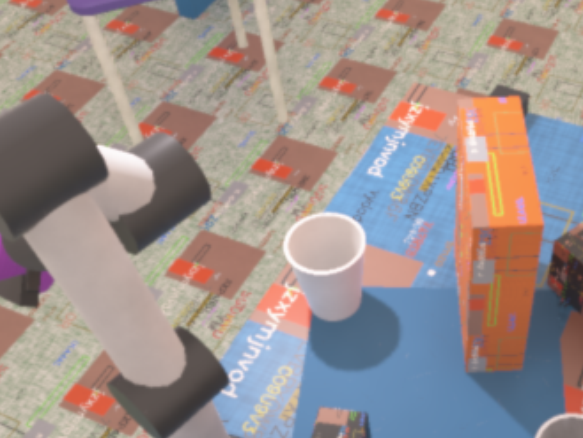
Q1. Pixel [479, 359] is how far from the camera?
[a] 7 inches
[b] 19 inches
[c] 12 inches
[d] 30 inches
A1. [d] 30 inches

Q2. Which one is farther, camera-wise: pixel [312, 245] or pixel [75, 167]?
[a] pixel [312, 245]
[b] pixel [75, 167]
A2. [a] pixel [312, 245]

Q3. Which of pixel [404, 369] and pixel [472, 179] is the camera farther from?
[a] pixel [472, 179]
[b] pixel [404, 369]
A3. [b] pixel [404, 369]

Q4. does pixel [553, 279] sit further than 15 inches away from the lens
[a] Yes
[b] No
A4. [a] Yes

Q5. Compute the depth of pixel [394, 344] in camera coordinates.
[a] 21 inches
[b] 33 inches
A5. [b] 33 inches

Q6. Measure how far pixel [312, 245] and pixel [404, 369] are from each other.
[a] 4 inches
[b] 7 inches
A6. [b] 7 inches

